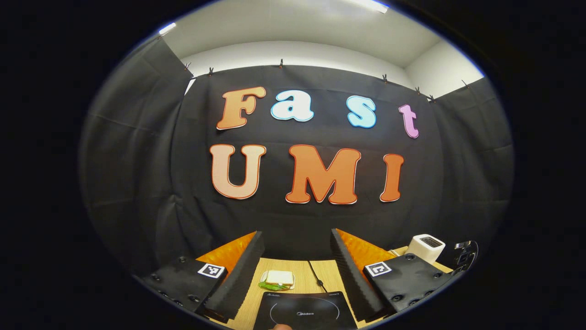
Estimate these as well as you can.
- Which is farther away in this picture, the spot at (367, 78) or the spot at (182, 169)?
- The spot at (367, 78).
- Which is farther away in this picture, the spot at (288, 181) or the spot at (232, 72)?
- The spot at (232, 72).
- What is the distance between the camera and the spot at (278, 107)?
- ~70.4cm.
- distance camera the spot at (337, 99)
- ~71.2cm.
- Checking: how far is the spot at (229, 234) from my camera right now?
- ~66.2cm.
